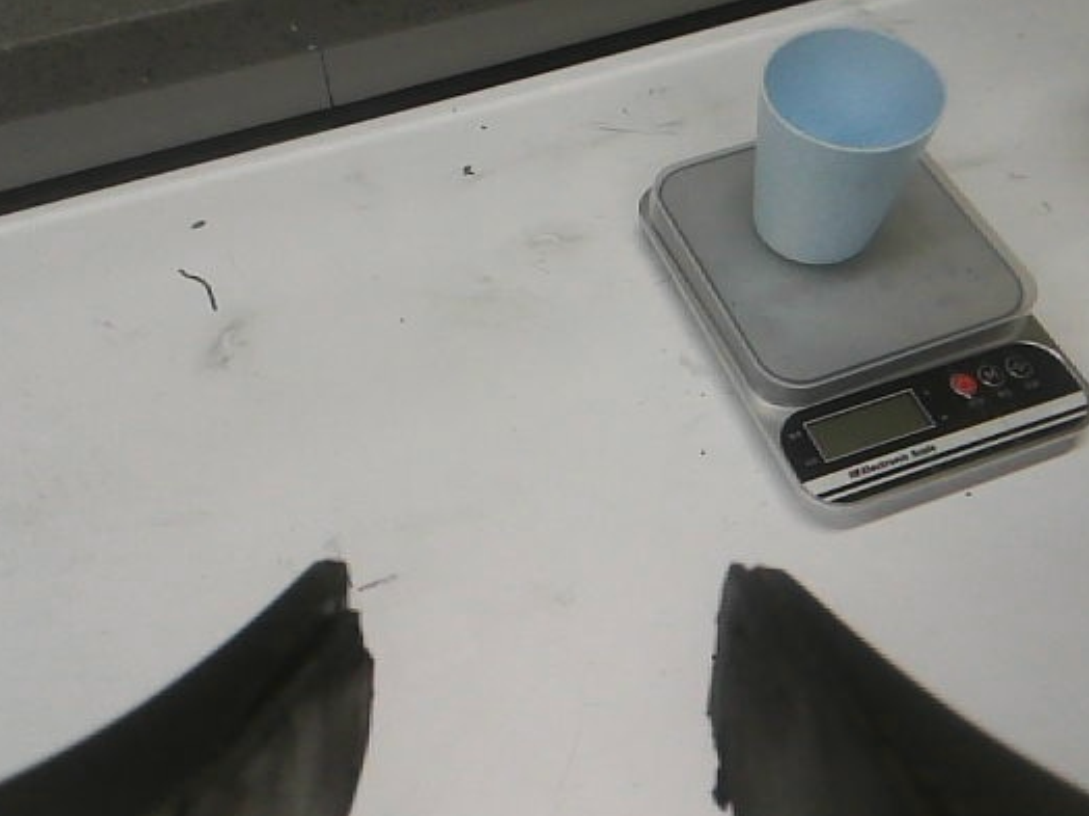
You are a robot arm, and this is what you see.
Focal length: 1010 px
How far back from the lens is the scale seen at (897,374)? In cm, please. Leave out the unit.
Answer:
45.8
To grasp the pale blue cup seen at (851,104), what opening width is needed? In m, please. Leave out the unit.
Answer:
0.070
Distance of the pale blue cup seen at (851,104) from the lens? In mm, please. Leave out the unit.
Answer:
461
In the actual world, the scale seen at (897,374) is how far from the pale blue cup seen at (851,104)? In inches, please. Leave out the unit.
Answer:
4.9
